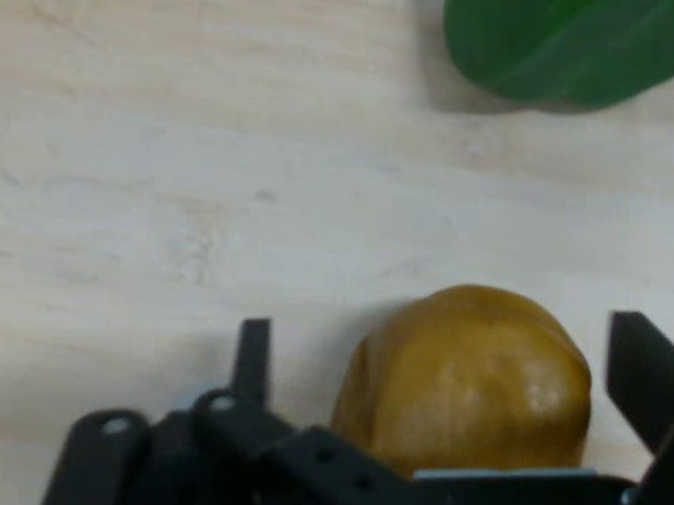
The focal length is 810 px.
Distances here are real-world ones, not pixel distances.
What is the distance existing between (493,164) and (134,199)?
10.2 cm

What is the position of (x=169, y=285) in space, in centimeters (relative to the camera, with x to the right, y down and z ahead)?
(-4.5, 0.9, 22.0)

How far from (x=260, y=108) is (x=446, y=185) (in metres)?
0.058

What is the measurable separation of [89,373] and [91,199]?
1.89 inches

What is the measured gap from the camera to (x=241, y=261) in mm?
223

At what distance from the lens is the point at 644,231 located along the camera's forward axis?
0.769ft

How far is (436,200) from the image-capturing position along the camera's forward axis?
9.11 inches

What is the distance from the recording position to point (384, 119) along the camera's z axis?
0.236 m

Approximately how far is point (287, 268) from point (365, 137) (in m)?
0.045

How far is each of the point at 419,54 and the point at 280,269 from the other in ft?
0.251

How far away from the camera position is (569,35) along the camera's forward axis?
0.633ft

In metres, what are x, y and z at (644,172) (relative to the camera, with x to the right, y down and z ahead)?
(0.088, -0.023, 0.238)

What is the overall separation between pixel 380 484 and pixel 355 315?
4.53 inches

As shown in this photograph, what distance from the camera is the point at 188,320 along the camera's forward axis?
0.716 ft

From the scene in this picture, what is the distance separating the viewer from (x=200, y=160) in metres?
0.229

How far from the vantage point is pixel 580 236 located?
0.232m

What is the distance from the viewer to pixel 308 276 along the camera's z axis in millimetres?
223

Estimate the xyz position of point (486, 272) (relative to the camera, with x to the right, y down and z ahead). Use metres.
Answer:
(0.041, 0.005, 0.228)
